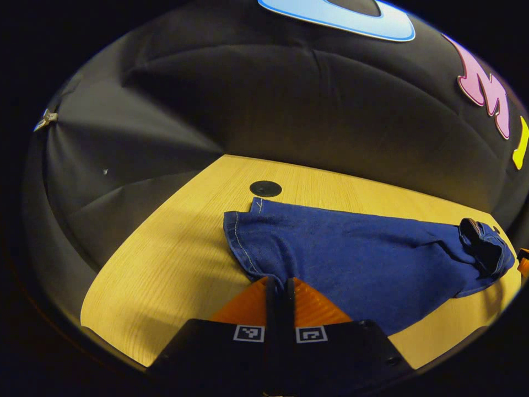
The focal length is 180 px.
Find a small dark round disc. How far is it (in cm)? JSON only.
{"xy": [265, 188], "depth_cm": 27.7}
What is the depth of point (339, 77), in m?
0.178
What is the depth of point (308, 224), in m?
0.211
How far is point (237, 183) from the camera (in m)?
0.276
